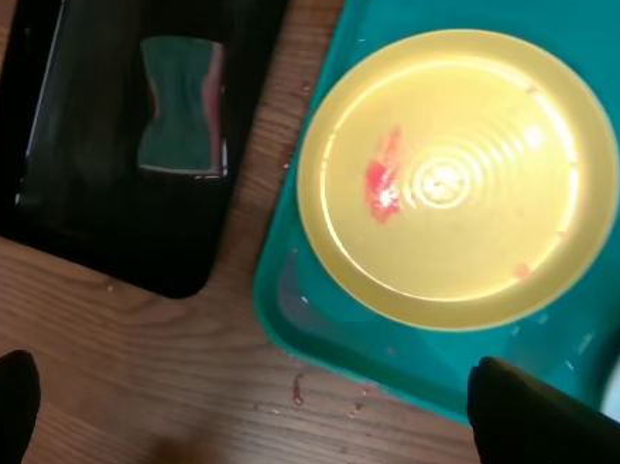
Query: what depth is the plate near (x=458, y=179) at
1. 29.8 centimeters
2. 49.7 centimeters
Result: 1
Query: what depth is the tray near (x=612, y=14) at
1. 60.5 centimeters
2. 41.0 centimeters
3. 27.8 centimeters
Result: 3
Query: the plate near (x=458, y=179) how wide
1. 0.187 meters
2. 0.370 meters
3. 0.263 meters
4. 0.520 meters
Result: 1
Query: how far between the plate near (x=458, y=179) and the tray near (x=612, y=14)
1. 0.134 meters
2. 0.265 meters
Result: 1
